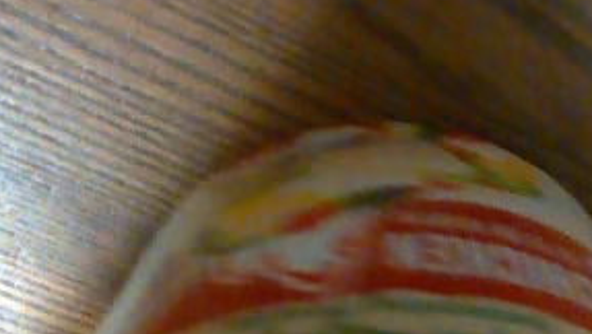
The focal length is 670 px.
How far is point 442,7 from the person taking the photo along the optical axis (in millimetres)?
77

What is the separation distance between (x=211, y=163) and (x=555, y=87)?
0.144ft

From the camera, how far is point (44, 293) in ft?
0.325

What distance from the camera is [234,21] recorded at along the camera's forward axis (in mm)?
80

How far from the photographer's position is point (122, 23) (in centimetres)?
8.2

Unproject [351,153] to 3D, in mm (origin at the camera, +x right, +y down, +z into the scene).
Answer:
(7, -1, 77)

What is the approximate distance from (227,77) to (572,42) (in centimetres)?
4.1

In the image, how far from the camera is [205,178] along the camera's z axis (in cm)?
8.8

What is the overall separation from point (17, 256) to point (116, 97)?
0.029 m

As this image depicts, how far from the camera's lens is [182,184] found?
0.293 ft

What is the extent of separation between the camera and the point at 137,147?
0.088 m

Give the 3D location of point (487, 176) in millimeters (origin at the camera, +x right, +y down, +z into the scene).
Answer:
(22, 1, 75)

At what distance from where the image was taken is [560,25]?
0.076m

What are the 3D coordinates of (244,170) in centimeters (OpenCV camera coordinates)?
(-0.6, 0.1, 8.3)

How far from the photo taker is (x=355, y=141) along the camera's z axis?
0.261 feet
